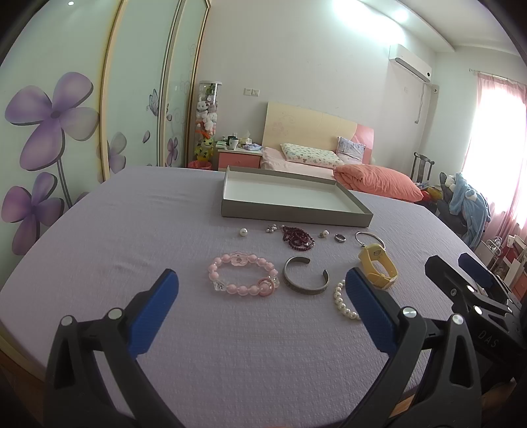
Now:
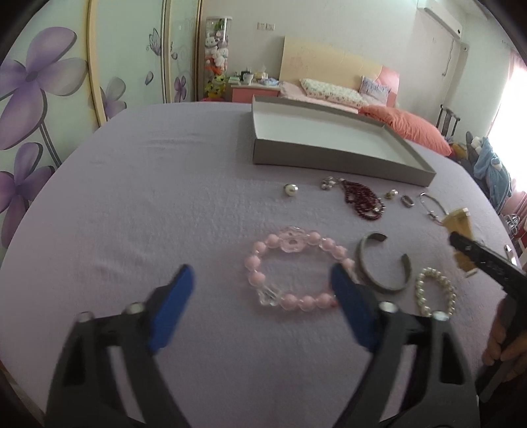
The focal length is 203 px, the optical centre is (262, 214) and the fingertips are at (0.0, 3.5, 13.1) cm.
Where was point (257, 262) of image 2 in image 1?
[215, 267]
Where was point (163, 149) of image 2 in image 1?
[160, 203]
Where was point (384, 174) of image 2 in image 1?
[324, 221]
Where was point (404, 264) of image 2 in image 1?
[324, 276]
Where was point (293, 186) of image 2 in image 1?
[244, 229]
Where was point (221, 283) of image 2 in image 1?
[193, 278]
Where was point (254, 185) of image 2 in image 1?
[219, 229]
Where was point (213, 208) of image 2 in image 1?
[192, 241]
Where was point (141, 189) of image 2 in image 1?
[147, 227]
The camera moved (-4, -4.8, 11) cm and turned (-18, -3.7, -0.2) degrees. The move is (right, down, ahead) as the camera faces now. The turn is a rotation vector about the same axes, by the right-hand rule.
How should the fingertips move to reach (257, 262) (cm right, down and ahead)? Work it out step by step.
In image 1: (215, 267)
Lens distortion: small
With the camera's turn undone = (215, 267) rotated by (18, 3.7, 0.2) degrees = (230, 202)
Parallax in y = 202 - 262 = -60 px
Pixels from centre = 202 - 214 = -12 px
Depth = (focal length * move down - pixels from centre * move ahead) / parallax = (203 * (-4.8) - (-12) * 11) / (-60) = (-974.4 - (-132)) / (-60) = -842.4 / (-60) = 14.0 cm
Right of the camera = (x - centre x) * depth / focal length = (257 - 262) * 14.0 / 203 = -0.3 cm
Down from the camera = (y - centre y) * depth / focal length = (262 - 214) * 14.0 / 203 = 3.3 cm
Offset = (right, down, depth) - fingertips = (-0.3, 3.3, 14.0) - (0.0, 3.5, 13.1) = (-0.3, -0.2, 0.9) cm
Is that point where the fingertips would close? maybe
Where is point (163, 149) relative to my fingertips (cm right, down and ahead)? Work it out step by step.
In image 1: (160, 203)
Lens distortion: too large to triangulate
Depth by eye ~ 24.9 cm
Right of the camera ~ -13.9 cm
Down from the camera ~ -9.1 cm
Offset = (right, down, depth) - fingertips = (-13.9, -9.1, 24.9) - (0.0, 3.5, 13.1) = (-13.9, -12.6, 11.8) cm
Is that point where the fingertips would close? no
